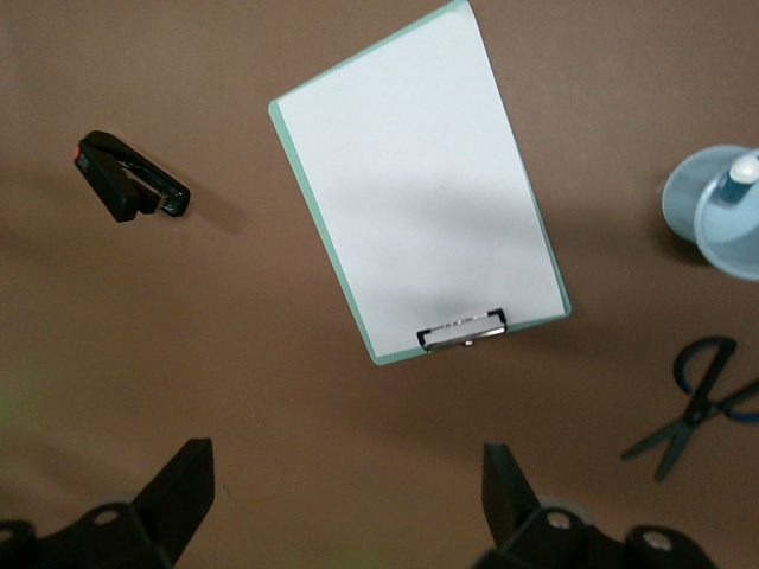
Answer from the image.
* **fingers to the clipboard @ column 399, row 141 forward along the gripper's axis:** 30.6 cm
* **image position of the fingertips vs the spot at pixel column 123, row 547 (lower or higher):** higher
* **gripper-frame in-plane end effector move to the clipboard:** right: 3.0 cm; up: 16.7 cm
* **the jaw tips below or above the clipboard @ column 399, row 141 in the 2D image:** below
